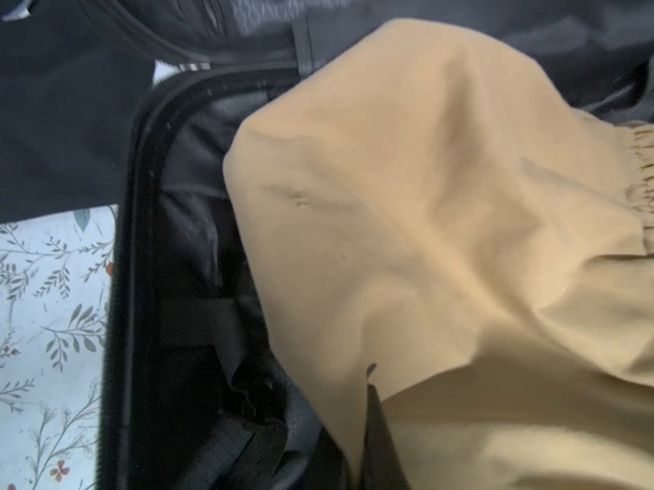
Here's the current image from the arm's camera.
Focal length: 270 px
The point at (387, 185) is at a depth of 12.7 centimetres.
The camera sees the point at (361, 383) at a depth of 9.3 centimetres.
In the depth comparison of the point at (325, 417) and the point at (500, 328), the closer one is the point at (325, 417).
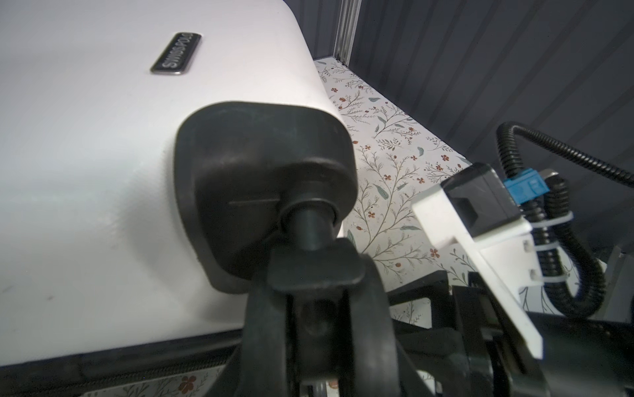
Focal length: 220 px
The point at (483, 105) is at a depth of 45.1 centimetres.
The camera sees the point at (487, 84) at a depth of 43.0 centimetres.
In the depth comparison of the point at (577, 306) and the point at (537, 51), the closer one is the point at (577, 306).
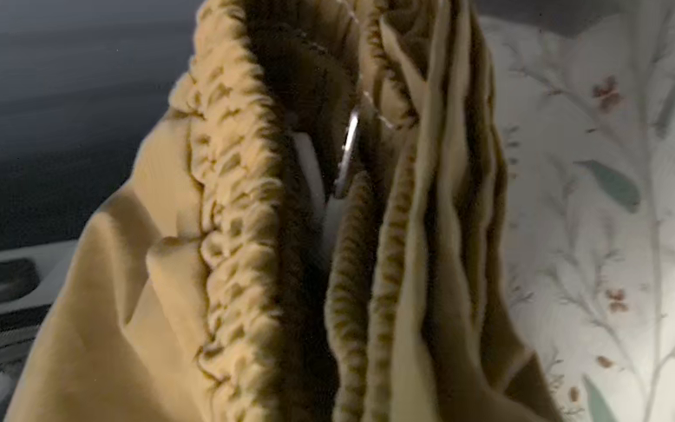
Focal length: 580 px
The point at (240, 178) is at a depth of 12.9 centimetres.
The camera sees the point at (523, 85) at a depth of 27.6 centimetres.
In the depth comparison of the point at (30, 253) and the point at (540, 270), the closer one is the point at (540, 270).
